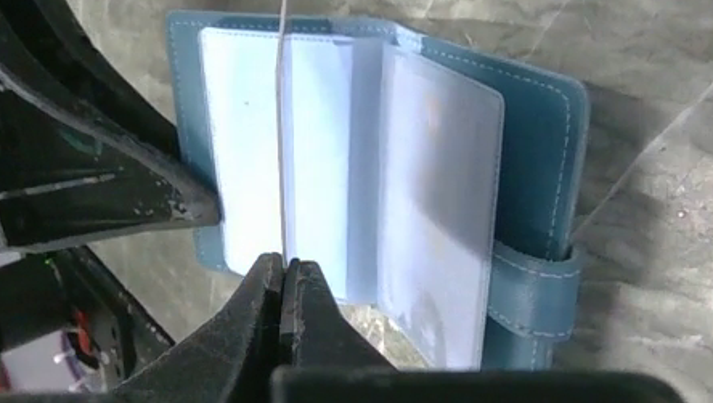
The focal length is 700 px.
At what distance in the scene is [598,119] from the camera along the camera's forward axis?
17.7 centimetres

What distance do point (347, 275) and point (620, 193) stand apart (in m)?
0.102

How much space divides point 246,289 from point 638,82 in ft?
0.348

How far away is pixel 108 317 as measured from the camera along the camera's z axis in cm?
47.4

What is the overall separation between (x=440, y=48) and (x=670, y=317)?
0.089 m

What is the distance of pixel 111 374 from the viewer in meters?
0.508

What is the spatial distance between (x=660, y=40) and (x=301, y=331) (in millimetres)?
112

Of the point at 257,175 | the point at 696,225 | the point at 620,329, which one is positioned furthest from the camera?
the point at 257,175

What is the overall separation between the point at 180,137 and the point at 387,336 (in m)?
0.108

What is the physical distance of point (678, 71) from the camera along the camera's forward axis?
15.9 cm

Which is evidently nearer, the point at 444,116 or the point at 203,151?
the point at 444,116

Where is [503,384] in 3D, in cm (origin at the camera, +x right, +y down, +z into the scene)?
(0.7, 0.9, 3.4)

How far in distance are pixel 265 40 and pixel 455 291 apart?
0.096 m

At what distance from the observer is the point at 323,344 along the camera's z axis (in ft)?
0.306

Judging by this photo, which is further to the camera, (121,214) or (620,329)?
(121,214)

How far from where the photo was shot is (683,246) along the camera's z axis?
6.70 inches

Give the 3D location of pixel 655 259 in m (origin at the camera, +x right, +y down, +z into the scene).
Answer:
(0.074, 0.014, 0.176)

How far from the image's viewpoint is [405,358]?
262 mm

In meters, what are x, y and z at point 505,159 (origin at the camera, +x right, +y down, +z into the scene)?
(0.037, -0.011, 0.176)

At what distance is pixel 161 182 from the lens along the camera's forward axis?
0.831 ft

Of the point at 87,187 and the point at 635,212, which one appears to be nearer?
the point at 635,212

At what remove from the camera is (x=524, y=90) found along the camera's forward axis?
6.54 inches

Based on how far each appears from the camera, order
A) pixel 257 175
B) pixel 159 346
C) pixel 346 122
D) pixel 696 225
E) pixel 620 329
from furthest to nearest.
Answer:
pixel 159 346 > pixel 257 175 > pixel 346 122 > pixel 620 329 > pixel 696 225
